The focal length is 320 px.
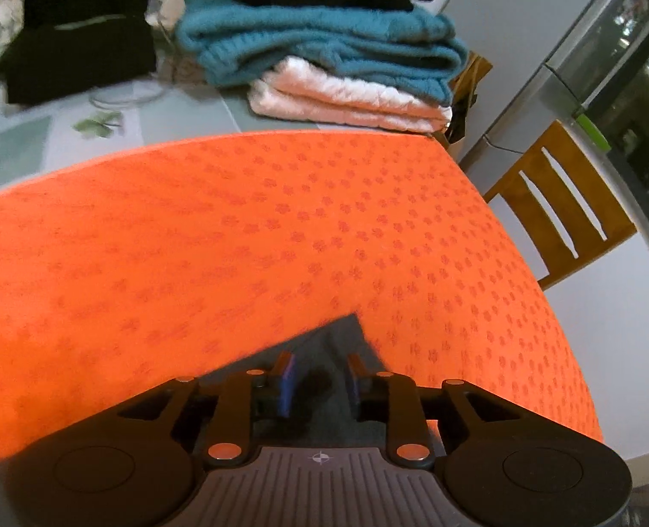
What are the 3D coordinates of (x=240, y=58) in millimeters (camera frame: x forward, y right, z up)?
(263, -82, 204)

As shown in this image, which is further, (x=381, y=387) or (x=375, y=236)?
(x=375, y=236)

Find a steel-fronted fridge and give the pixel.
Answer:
(603, 71)

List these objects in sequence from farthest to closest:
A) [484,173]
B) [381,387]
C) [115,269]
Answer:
1. [484,173]
2. [115,269]
3. [381,387]

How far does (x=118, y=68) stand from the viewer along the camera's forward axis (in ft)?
0.851

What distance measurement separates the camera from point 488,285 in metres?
0.305

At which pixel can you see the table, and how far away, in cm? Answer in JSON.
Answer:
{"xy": [188, 118], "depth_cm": 27.9}

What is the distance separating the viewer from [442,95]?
1.122 ft

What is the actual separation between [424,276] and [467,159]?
3.305 ft

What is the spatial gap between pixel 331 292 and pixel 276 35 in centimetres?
25.1

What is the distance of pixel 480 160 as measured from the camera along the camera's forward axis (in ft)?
3.406

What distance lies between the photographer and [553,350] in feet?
0.978

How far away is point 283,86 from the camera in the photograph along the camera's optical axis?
0.285 meters

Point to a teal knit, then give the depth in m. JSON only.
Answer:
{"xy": [325, 41], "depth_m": 0.261}

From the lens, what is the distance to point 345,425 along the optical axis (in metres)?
0.167

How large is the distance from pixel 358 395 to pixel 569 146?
1.012m

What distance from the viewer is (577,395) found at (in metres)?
0.277

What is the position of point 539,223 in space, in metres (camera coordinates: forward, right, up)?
(0.829, 0.665, 0.132)

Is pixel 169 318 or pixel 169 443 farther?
pixel 169 318

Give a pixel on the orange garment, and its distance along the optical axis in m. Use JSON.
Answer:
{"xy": [282, 250], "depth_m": 0.233}

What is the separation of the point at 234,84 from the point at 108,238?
0.722ft
